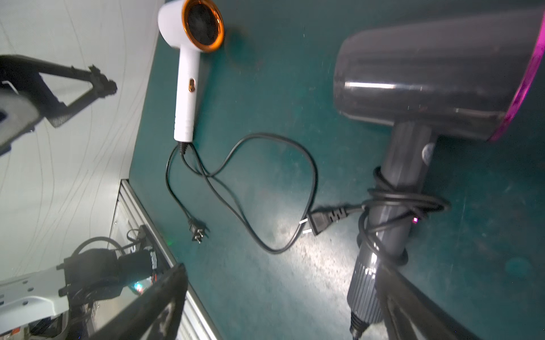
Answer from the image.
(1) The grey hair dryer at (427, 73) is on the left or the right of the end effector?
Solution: right
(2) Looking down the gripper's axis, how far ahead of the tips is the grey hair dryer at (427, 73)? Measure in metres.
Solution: 0.083 m
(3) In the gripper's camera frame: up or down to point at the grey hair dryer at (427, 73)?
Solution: up
